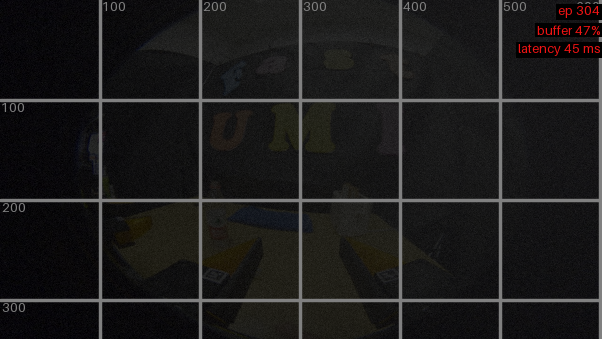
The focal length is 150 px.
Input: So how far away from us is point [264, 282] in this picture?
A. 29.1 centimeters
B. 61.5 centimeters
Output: A
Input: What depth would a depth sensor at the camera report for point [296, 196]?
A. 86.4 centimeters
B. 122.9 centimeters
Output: A
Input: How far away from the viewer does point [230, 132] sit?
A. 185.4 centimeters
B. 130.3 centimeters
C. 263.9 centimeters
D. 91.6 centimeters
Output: D
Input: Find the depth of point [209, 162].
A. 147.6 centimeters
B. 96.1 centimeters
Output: B
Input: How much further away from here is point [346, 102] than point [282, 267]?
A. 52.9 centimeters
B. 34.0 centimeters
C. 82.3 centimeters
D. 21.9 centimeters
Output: B
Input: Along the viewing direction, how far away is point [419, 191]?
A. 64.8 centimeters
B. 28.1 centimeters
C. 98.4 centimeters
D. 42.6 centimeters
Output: A
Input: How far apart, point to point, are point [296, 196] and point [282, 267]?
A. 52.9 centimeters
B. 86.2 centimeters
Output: A
